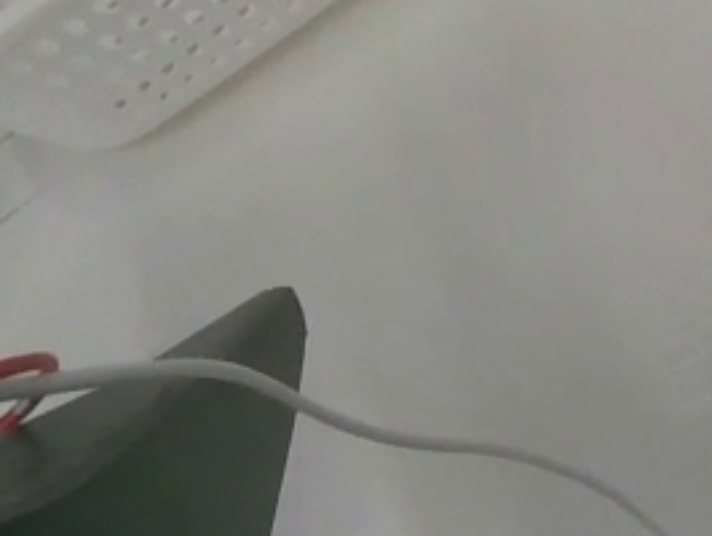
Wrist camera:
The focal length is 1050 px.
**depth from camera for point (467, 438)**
That's 27.5cm.

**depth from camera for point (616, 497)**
That's 24.3cm.

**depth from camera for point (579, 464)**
That's 25.4cm.

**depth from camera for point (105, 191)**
That's 40.0cm.

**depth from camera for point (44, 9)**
That's 30.9cm.

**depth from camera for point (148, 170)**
That's 39.0cm.

